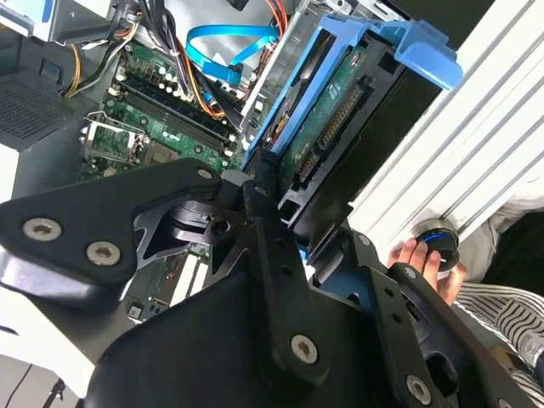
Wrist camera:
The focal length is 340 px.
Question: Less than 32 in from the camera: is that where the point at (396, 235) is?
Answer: yes

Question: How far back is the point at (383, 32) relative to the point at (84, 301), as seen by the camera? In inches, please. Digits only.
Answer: 1.9

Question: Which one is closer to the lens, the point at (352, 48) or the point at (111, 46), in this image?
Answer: point at (352, 48)

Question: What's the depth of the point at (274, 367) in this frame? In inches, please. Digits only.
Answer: 2.3

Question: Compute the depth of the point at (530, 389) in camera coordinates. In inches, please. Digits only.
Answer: 23.8

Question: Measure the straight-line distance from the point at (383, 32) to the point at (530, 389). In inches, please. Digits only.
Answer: 30.2

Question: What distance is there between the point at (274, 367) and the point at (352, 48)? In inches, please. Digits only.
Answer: 4.4

